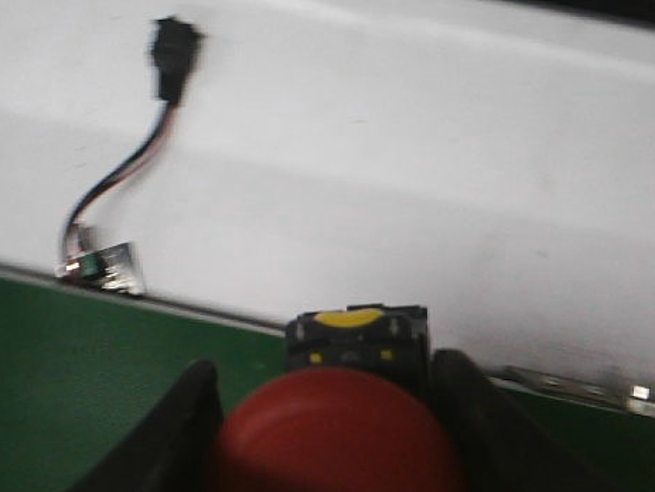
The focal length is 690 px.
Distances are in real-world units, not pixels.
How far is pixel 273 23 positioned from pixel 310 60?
0.087ft

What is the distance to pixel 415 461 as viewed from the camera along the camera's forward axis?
8.6 cm

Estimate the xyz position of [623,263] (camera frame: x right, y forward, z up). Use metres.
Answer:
(0.133, 0.317, -0.008)

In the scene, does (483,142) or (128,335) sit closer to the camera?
(128,335)

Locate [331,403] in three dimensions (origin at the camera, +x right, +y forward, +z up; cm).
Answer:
(0.1, 8.8, -2.0)

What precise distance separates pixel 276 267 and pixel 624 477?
0.165m

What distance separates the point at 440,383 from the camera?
0.103m

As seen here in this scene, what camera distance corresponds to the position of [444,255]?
32.3cm

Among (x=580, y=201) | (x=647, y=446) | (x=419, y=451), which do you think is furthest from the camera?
(x=580, y=201)

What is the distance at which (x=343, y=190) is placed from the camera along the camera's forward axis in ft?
1.081

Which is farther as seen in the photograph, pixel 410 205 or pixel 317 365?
pixel 410 205

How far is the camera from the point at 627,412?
24.6 centimetres

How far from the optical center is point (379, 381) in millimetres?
93

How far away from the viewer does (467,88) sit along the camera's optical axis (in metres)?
0.331

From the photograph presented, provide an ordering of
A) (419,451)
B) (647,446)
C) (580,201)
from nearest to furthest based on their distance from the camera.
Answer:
1. (419,451)
2. (647,446)
3. (580,201)

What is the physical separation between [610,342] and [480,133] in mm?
110

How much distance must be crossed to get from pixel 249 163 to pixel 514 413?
0.257 meters

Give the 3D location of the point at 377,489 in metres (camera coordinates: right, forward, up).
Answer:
(0.006, 0.084, -0.029)

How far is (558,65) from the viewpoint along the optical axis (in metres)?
0.329

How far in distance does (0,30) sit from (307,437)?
1.102 ft

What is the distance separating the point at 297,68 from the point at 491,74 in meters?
0.093

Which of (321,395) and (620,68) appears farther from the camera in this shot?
(620,68)

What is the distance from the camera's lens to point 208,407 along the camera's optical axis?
9.7 centimetres
